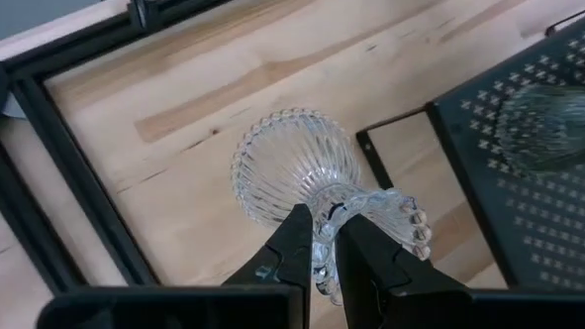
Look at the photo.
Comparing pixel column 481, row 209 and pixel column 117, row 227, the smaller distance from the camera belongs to pixel column 481, row 209.
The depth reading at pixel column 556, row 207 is 0.244 m.
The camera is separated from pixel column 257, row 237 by 0.332 m.
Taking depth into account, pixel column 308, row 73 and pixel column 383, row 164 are 0.132 m apart.
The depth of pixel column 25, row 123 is 0.289 m.
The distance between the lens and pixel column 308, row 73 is 0.352 m.
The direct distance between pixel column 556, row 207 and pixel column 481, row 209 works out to 0.068 m.
